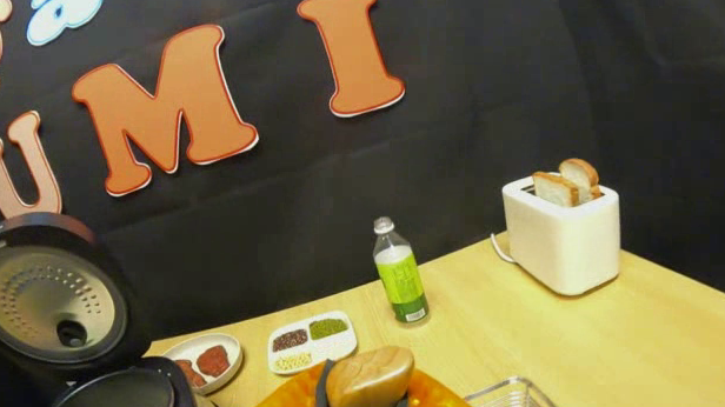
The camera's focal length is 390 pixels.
camera depth of the point at (400, 207)	82.5 centimeters
distance from camera to the point at (599, 57)	72.0 centimeters
the point at (671, 151)–the point at (371, 144) distance	69.3 centimeters
the point at (126, 299) z distance from camera	35.5 centimeters
dist the point at (126, 299) to the point at (233, 197)	42.0 centimeters
depth reading for the point at (233, 197)	75.2 centimeters
measured depth of the point at (371, 144)	78.0 centimeters
